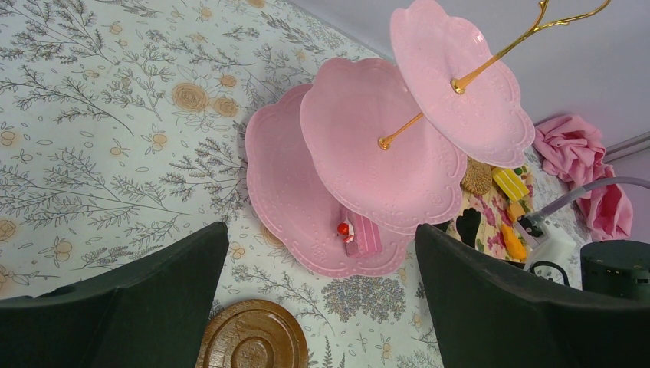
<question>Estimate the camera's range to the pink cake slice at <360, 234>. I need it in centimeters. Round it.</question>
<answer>39 centimeters</answer>
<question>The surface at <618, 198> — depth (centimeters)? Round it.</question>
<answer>68 centimeters</answer>
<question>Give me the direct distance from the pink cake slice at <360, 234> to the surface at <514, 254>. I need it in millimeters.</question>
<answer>332 millimeters</answer>
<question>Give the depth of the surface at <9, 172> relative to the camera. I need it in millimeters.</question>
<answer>273 millimeters</answer>
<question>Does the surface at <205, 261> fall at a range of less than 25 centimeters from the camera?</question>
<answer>yes</answer>
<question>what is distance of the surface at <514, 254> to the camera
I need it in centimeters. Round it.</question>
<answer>55 centimeters</answer>
